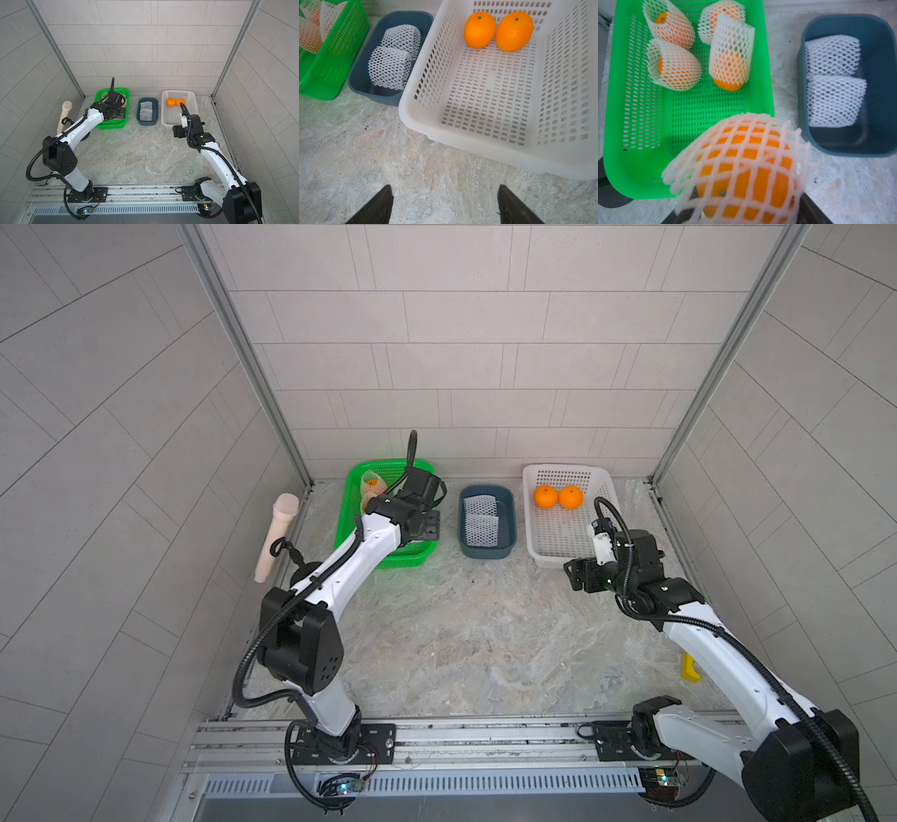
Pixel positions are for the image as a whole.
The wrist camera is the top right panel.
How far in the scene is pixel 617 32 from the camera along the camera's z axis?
0.223m

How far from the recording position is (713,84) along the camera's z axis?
294 millimetres

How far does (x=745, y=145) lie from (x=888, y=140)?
286 millimetres

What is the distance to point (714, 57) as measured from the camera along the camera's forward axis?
0.746ft

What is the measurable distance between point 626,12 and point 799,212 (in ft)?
1.236

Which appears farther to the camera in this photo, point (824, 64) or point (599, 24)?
point (599, 24)

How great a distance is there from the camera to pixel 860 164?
249 millimetres

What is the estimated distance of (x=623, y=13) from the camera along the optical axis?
232 mm

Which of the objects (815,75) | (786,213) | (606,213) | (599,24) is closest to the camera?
(786,213)

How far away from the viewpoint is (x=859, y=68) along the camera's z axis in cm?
27.8

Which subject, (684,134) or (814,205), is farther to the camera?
(684,134)

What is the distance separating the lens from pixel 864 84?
22.5 centimetres

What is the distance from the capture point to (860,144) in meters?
0.250

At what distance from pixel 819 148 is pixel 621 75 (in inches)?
13.85

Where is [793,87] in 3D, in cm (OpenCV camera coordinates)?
(10.5, -5.2, 28.8)

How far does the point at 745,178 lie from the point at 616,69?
0.918 feet

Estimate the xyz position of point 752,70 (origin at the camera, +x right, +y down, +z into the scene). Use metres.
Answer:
(0.010, -0.077, 0.249)
